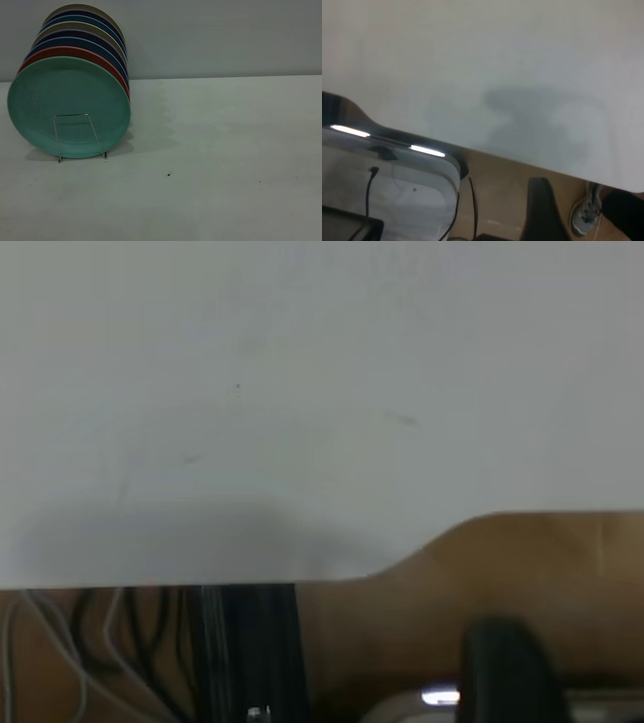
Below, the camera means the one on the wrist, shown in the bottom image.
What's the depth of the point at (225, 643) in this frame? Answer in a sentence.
The point at (225, 643) sits 1.163 m from the camera.

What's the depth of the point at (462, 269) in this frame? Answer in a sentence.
The point at (462, 269) sits 0.408 m from the camera.

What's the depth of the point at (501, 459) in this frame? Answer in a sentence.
The point at (501, 459) sits 0.408 m from the camera.

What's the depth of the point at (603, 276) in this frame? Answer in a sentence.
The point at (603, 276) sits 0.412 m from the camera.

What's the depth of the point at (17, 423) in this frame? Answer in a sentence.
The point at (17, 423) sits 0.396 m from the camera.

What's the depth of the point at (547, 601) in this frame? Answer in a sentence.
The point at (547, 601) sits 1.218 m from the camera.

